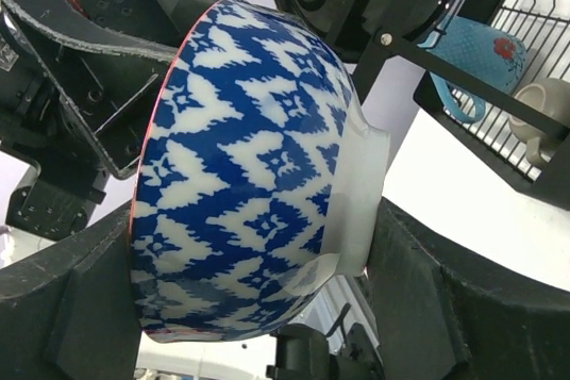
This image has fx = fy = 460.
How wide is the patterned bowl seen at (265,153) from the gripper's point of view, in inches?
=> 2.5 in wide.
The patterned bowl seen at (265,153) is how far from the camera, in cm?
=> The camera is 11.1 cm from the patterned bowl seen at (265,153).
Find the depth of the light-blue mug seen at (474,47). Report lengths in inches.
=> It's about 19.4 in away.
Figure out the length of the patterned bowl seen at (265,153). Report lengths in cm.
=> I'd say 9.4 cm.
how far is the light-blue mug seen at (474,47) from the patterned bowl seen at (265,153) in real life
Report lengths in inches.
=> Roughly 17.8 in in a straight line.
